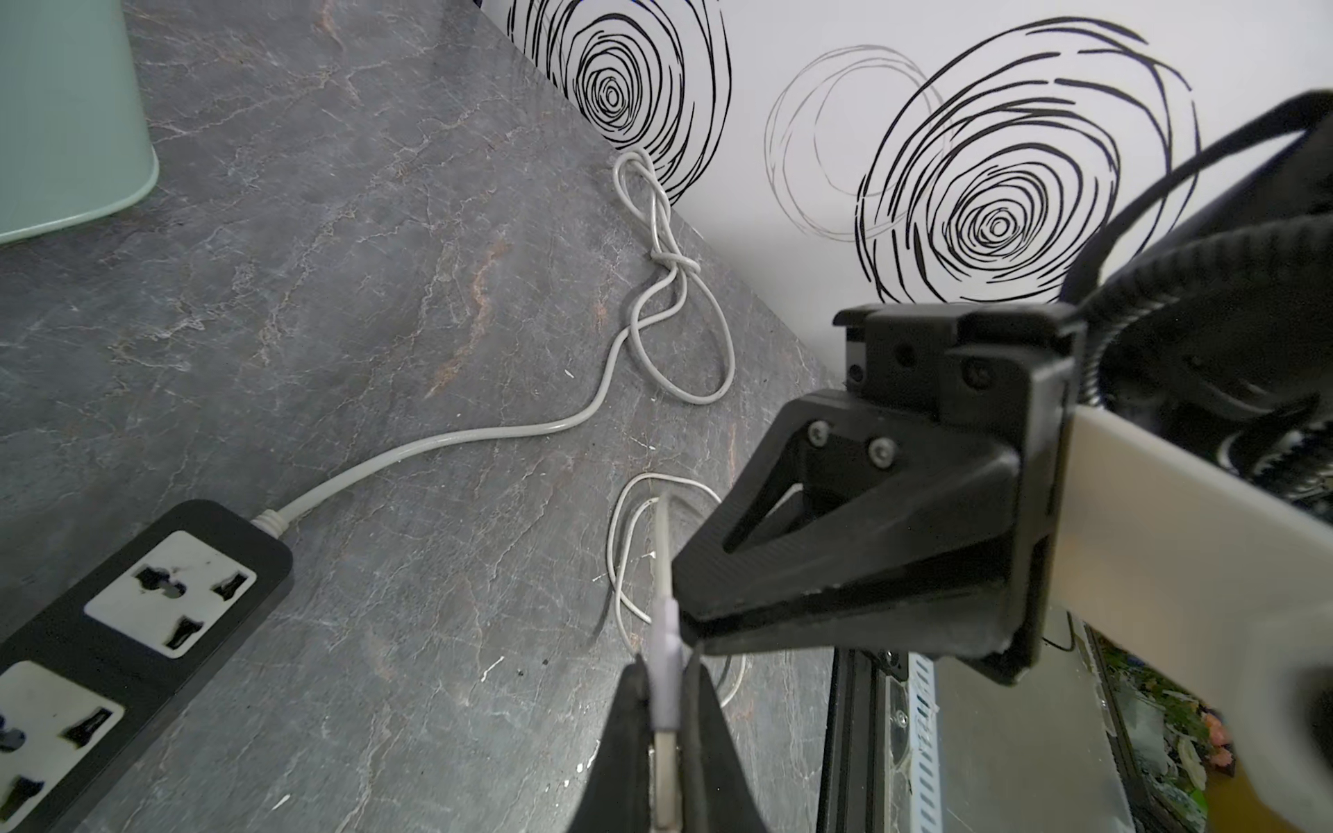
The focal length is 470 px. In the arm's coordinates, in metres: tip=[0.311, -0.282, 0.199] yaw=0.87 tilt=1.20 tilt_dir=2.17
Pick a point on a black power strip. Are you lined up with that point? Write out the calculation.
Black power strip: at (118, 654)
Where the gripper would land, going straight down: (436, 747)
Error right in the picture ~ -0.118 m
Error up in the picture ~ 0.021 m
Picture right, in the arm's axes = (cos(yaw), sin(yaw)) = (cos(0.87), sin(0.87)) = (0.645, 0.764)
Picture up, in the arm's axes = (-sin(yaw), cos(yaw)) = (-0.764, 0.645)
Move = error right * picture right + error up * picture up = -0.118 * (0.645, 0.764) + 0.021 * (-0.764, 0.645) = (-0.092, -0.077) m
Target = tip + move = (0.311, -0.282) + (-0.092, -0.077) = (0.219, -0.359) m
Length of the move = sqrt((-0.092)**2 + (-0.077)**2) = 0.120 m
Lined up (within 0.02 m)? 0.120 >= 0.02, so no
